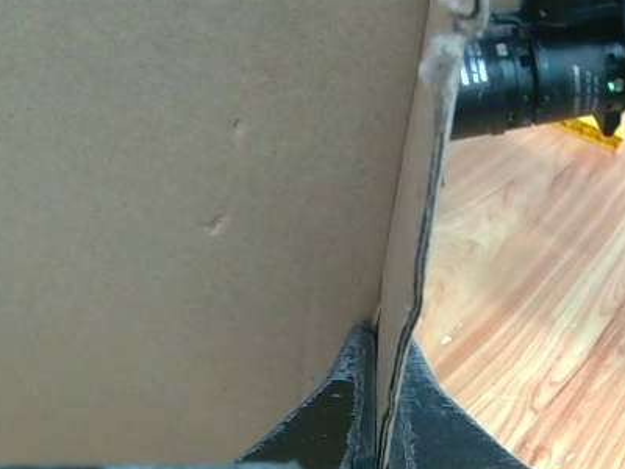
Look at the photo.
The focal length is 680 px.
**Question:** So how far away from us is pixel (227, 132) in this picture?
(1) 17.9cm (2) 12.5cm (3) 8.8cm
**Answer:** 2

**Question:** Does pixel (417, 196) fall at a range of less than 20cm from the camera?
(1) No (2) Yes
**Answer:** 2

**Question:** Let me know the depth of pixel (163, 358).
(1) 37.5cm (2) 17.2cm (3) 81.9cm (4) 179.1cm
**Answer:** 2

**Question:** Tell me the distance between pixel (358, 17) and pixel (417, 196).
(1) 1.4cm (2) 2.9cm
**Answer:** 2

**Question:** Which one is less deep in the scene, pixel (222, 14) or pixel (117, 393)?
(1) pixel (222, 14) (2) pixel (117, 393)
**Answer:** 1

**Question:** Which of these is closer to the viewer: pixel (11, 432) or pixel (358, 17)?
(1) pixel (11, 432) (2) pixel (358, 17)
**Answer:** 2

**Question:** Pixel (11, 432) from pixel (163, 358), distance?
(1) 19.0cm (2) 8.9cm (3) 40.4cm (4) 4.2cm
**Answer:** 2

